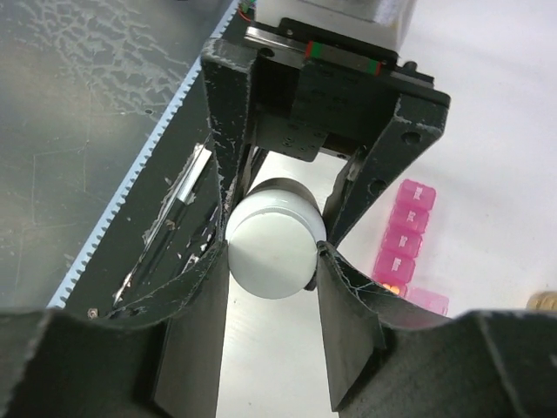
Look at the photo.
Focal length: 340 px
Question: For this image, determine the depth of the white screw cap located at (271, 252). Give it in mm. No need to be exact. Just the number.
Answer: 145

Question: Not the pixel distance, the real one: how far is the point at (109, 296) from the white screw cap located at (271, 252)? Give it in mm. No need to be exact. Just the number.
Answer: 300

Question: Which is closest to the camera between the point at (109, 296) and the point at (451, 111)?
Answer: point at (109, 296)

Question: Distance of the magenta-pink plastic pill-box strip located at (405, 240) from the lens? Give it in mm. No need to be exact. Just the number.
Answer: 368

